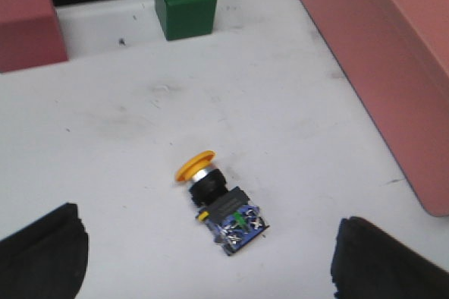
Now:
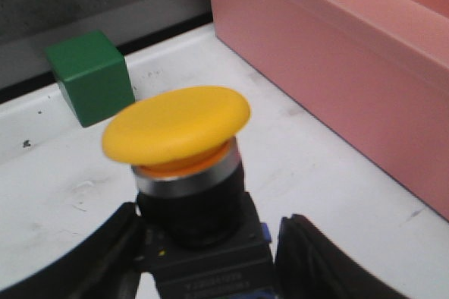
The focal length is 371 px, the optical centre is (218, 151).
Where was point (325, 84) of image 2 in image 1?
[368, 64]
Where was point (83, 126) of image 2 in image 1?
[167, 40]
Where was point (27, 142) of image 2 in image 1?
[122, 40]
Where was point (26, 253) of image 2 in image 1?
[115, 126]
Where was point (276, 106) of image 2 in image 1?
[323, 67]
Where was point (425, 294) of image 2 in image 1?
hidden
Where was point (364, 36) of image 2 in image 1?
[409, 39]
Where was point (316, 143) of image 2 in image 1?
[344, 107]
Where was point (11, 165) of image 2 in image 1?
[110, 56]
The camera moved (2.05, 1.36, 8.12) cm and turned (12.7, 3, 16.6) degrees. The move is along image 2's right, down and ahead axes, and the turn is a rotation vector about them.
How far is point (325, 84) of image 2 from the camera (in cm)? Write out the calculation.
Same point in image 1: (368, 64)
Lens distortion: small
With the camera's turn undone = (368, 64) rotated by (-12.7, -3, -16.6) degrees = (323, 113)
Shift in y = 113 - 84 = 29 px
Pixels from centre = 113 - 151 = -38 px
Depth = (focal length * move down - pixels from centre * move ahead) / shift = (371 * 1.36 - (-38) * 8.12) / 29 = (504.56 - (-308.56)) / 29 = 813.12 / 29 = 28.0 cm
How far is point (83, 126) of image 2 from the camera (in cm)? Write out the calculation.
Same point in image 1: (167, 40)
Lens distortion: small
With the camera's turn undone = (167, 40) rotated by (-12.7, -3, -16.6) degrees = (132, 145)
Shift in x = 132 - 83 = 49 px
Pixels from centre = 132 - 218 = -86 px
Depth = (focal length * move right - pixels from centre * move ahead) / shift = (371 * 2.05 - (-86) * 8.12) / 49 = (760.55 - (-698.32)) / 49 = 1458.87 / 49 = 29.8 cm
